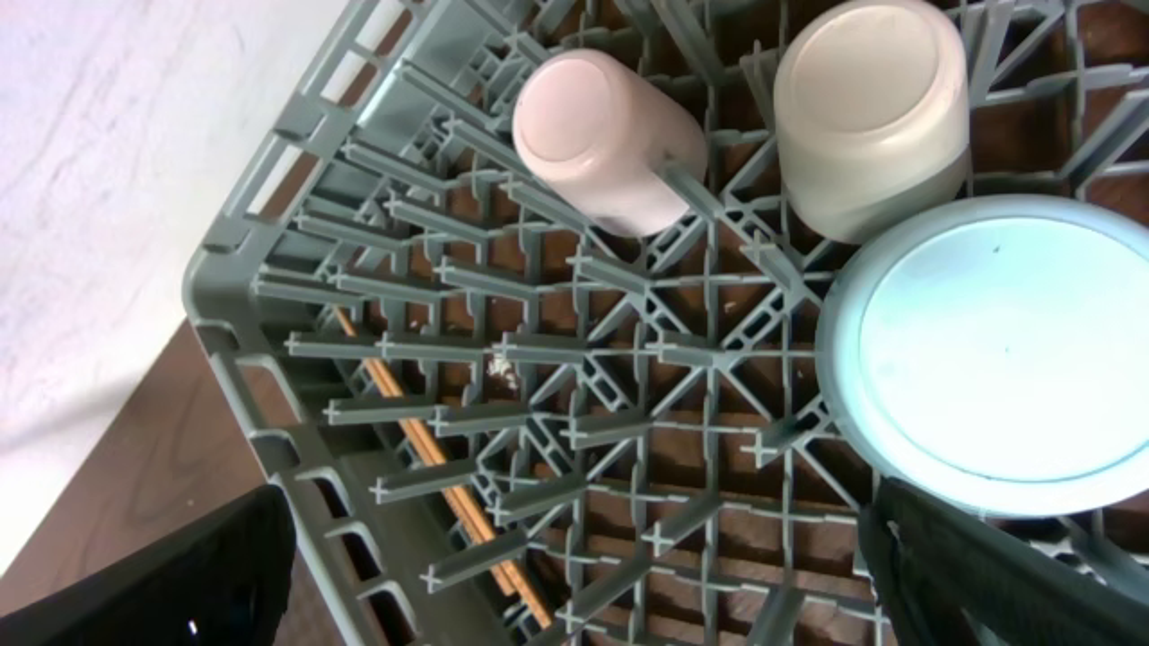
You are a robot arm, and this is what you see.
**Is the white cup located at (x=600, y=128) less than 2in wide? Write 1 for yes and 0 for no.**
0

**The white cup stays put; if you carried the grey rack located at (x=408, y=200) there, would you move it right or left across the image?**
right

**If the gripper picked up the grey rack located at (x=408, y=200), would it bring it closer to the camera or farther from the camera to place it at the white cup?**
closer

